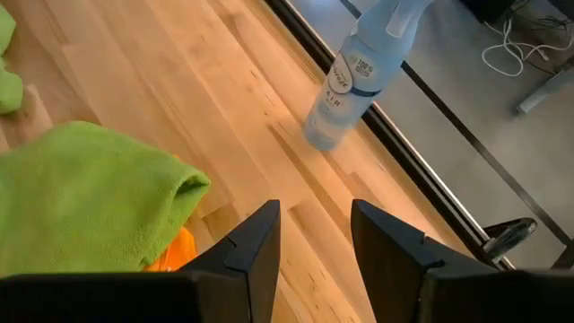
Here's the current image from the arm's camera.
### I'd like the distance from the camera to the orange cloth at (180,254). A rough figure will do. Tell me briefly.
Around 29 cm.

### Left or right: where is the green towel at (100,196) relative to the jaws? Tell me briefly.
Pretty sure it's left.

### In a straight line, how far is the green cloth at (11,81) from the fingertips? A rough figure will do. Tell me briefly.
It measures 40 cm.

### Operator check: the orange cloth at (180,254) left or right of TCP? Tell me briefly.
Left, no doubt.

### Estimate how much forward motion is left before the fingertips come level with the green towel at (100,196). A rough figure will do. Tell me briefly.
14 cm from the fingertips.

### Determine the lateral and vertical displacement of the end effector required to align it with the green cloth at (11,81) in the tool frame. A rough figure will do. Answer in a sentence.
It's 32 cm left and 3 cm up in the gripper's frame.

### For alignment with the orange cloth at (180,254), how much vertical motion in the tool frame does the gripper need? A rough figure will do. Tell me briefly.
You need 13 cm down.

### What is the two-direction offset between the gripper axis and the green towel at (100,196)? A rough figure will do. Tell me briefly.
Move the gripper 18 cm left and 7 cm down.

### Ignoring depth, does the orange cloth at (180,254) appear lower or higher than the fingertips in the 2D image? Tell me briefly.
The orange cloth at (180,254) is lower in the 2D image.

